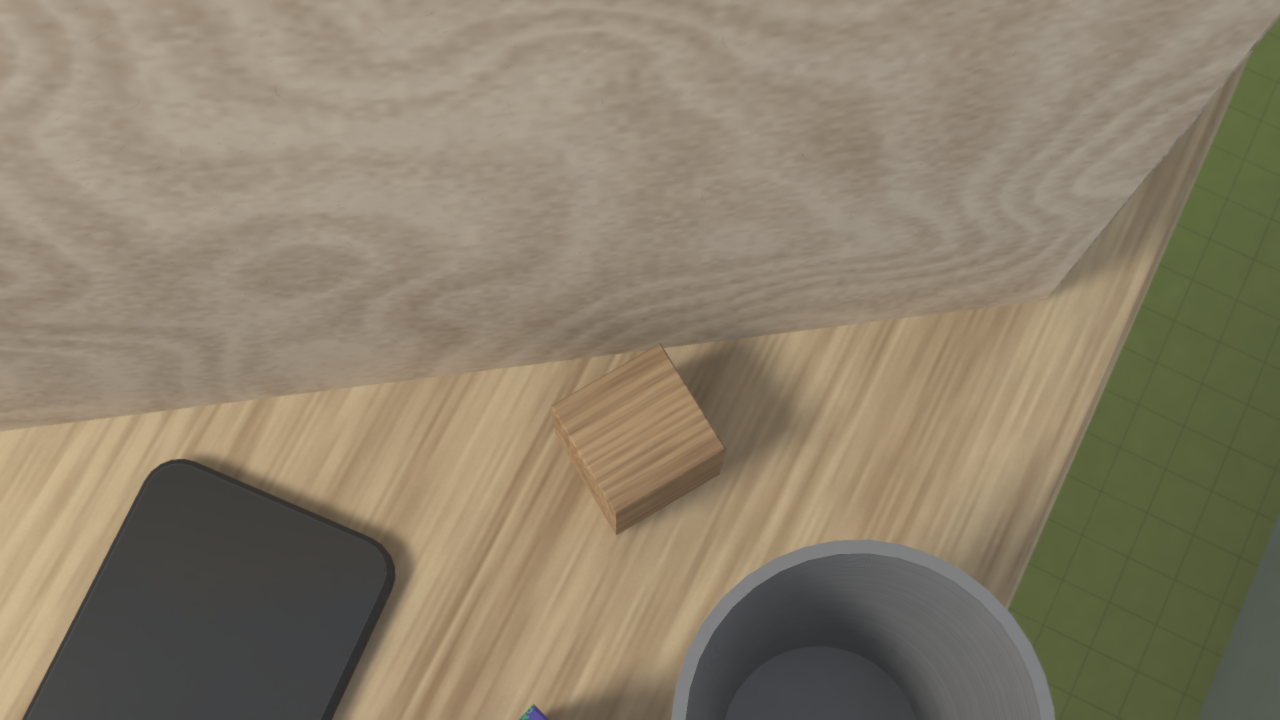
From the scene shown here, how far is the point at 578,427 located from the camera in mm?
428

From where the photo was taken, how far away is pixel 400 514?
0.45m

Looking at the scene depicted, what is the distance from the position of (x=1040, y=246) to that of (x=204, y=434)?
22.5cm

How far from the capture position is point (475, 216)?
350 mm

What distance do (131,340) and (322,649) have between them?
0.312ft

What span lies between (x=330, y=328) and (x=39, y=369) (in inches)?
2.79

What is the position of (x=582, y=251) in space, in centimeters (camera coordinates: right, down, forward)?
(-1.3, -2.4, 38.0)

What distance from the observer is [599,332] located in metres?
0.44

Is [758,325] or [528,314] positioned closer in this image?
[528,314]

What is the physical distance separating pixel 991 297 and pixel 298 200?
0.21m

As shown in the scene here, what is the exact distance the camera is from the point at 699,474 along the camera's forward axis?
439 millimetres

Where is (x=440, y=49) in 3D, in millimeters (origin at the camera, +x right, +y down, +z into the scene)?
(-32, -50, 274)

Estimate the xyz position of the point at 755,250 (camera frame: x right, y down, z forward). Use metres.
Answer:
(0.027, -0.025, 0.395)

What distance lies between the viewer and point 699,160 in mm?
336

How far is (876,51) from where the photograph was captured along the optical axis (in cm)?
29.7

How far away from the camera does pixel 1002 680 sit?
37.8 cm

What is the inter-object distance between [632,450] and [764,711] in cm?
7.6

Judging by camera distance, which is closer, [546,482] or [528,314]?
[528,314]

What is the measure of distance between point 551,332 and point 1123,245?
0.539 ft

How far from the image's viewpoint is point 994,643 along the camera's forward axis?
1.227 ft
